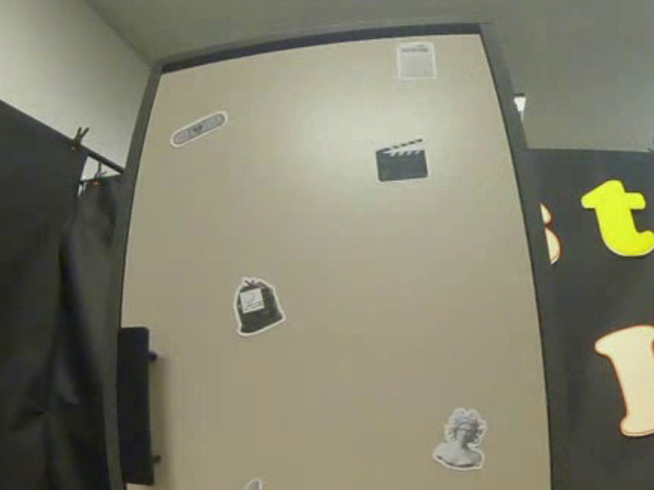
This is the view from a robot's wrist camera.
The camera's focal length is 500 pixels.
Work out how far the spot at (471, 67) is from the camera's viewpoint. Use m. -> 0.444 metres.
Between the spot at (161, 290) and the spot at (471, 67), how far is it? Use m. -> 0.381 metres.
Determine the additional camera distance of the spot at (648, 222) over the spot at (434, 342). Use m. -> 0.761 metres.
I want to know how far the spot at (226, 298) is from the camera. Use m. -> 0.402 metres.
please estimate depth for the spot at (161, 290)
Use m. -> 0.418 metres.
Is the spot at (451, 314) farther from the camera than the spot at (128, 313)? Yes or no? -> No.
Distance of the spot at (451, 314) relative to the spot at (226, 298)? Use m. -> 0.185 metres.
